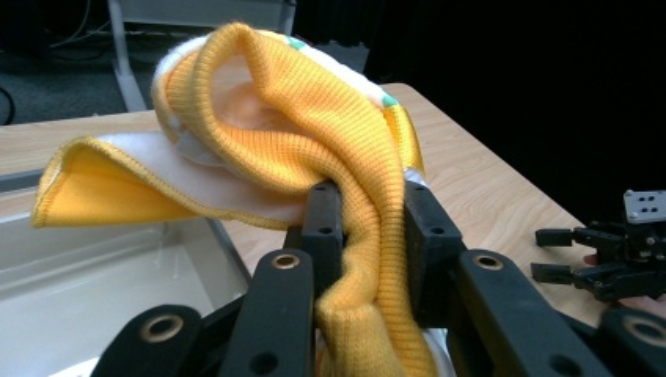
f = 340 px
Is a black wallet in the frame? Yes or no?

No.

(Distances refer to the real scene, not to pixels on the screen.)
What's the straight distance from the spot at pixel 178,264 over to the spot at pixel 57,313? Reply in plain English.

About 3.3 in, straight-line.

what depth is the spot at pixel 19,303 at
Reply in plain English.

Looks like 9.4 in.

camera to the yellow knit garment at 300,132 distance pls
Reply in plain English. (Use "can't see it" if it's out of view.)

Roughly 4.0 in.

